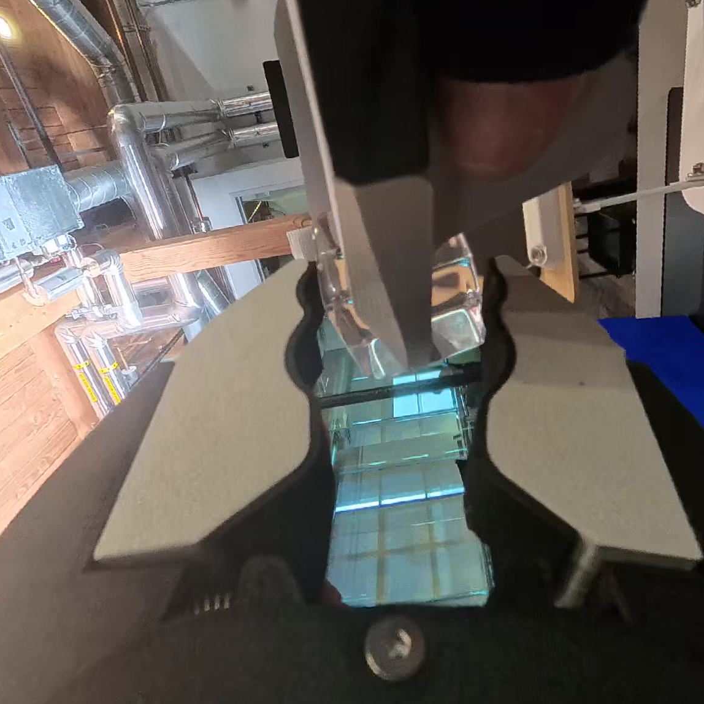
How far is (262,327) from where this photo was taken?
0.333 ft

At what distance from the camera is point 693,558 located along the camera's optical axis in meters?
0.059

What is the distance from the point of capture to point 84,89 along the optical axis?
144.22 inches

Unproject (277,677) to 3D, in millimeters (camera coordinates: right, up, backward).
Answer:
(-6, -30, -51)

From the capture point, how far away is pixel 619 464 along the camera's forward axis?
0.230ft

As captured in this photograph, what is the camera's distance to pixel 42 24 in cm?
346.4

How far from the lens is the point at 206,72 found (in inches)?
161.83

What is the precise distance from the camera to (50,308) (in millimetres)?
2701

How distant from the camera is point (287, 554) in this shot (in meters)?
0.079

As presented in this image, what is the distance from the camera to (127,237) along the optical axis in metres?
3.465
